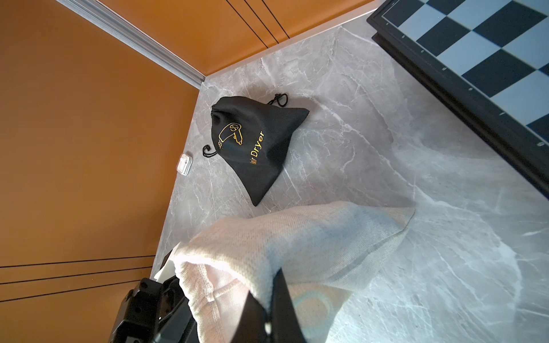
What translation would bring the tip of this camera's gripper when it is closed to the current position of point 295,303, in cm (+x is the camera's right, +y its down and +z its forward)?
(1.4, 1.7, 0.7)

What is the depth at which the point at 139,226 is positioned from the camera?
0.635 meters

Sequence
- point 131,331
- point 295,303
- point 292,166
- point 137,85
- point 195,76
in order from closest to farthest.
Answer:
point 295,303 < point 131,331 < point 292,166 < point 137,85 < point 195,76

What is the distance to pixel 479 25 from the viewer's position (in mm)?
208

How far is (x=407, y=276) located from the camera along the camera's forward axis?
22.5 cm

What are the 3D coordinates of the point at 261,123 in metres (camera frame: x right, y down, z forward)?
(-0.013, -0.073, 0.337)

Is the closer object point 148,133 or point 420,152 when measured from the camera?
point 420,152

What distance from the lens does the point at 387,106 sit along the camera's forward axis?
0.283 m

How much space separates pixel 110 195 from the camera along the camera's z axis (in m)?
0.575

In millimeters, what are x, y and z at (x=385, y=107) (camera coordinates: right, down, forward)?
(174, -83, 286)

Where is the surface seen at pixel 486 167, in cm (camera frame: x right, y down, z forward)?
(23.4, 0.0, 20.6)

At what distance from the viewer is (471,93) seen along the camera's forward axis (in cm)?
19.9

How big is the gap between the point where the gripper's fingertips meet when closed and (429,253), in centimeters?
22.4

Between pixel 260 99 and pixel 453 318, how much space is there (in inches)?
18.10

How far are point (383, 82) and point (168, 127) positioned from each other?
0.659 m

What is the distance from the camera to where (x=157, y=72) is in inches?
25.59

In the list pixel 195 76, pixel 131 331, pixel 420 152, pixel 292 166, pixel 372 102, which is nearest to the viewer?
pixel 131 331

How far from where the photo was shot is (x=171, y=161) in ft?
2.287

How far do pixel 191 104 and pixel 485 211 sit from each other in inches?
31.41

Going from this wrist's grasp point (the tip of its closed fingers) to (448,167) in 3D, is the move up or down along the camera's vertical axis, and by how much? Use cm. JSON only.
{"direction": "up", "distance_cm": 5.0}

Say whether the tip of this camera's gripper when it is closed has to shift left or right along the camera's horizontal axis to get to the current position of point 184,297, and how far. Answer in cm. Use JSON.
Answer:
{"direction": "left", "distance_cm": 8.3}

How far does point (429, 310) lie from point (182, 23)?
719 millimetres

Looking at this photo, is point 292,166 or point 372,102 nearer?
point 372,102

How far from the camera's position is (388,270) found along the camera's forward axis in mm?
237

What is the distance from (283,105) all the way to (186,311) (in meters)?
0.364

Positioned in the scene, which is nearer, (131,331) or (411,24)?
(131,331)

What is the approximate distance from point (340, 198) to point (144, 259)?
2.254 feet
